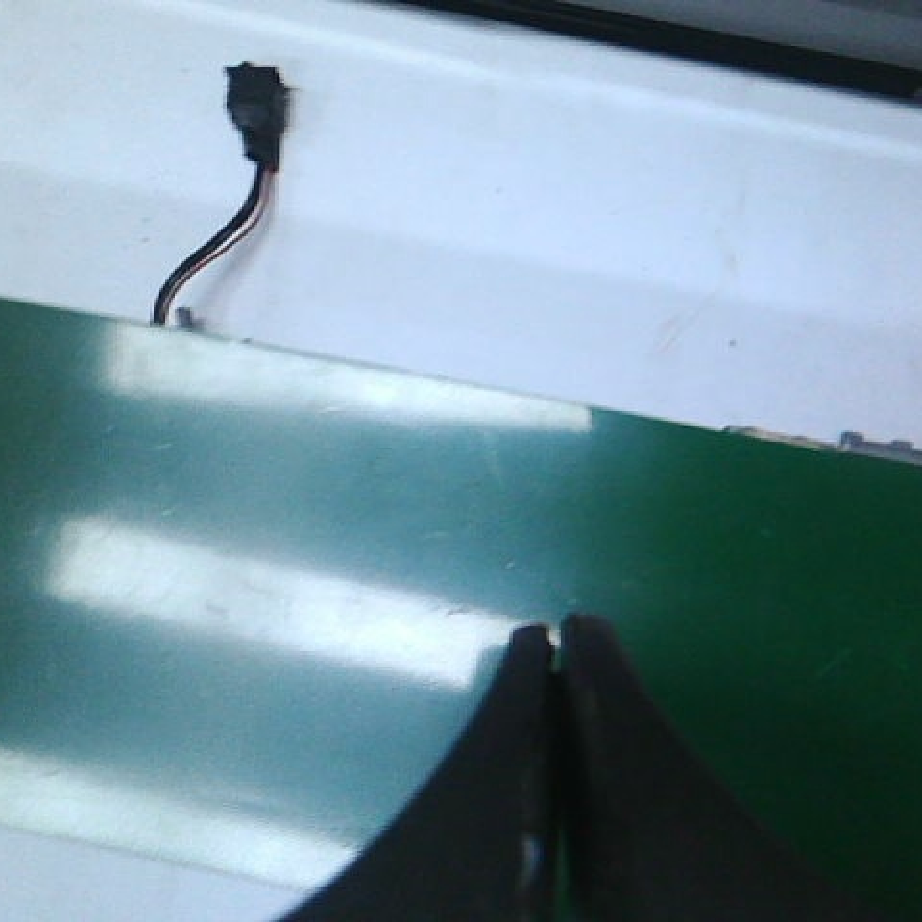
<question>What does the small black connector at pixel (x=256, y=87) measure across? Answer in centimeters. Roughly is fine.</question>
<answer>2</answer>
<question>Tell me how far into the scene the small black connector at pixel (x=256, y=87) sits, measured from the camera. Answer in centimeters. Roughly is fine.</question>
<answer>37</answer>
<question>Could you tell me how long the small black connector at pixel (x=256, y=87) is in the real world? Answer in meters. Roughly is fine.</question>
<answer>0.04</answer>
